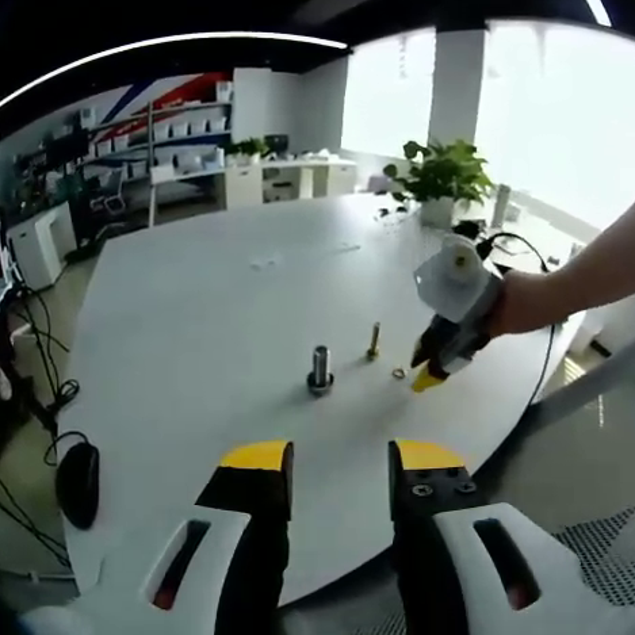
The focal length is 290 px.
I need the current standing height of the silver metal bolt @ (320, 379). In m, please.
approximately 0.063 m
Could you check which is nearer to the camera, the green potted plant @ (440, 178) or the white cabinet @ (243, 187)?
the green potted plant
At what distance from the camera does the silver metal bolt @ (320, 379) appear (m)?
approximately 0.343 m
